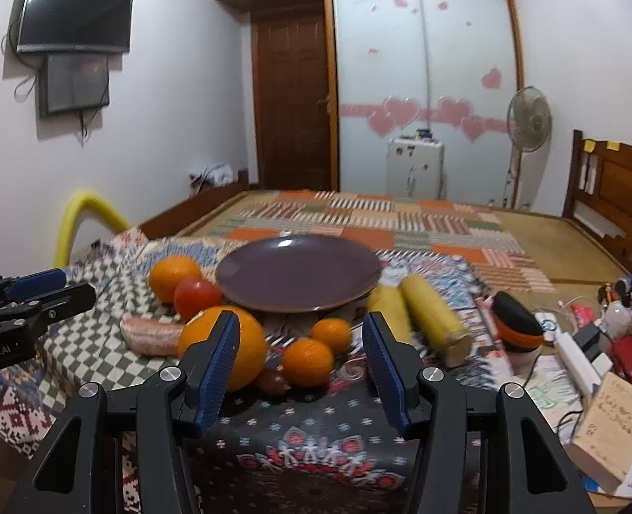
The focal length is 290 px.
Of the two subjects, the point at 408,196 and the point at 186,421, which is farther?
the point at 408,196

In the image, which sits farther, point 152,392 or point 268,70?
point 268,70

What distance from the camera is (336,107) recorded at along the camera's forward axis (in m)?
1.955

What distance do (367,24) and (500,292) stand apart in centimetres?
216.3

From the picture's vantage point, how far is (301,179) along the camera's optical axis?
9.513ft

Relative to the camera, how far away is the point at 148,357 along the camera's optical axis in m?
0.220

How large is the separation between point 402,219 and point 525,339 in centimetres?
79.0

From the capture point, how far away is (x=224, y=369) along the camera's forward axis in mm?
91

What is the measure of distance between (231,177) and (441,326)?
208.9cm

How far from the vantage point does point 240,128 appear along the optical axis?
2.650 metres

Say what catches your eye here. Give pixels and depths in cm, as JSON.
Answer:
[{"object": "empty purple plate", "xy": [298, 272], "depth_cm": 35.2}, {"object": "red tomato", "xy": [196, 298], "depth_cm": 24.9}, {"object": "pink sweet potato", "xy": [152, 336], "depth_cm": 21.8}]

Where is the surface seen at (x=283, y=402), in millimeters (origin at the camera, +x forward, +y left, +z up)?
(188, 22, -105)

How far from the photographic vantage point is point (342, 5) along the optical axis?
62.56 inches

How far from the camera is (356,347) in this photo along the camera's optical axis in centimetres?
24.6

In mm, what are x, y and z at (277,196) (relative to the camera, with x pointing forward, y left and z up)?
(1431, 192, 305)

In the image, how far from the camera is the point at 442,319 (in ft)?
0.735

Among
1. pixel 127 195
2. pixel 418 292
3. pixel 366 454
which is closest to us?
pixel 366 454

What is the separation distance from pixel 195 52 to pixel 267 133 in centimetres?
121.6
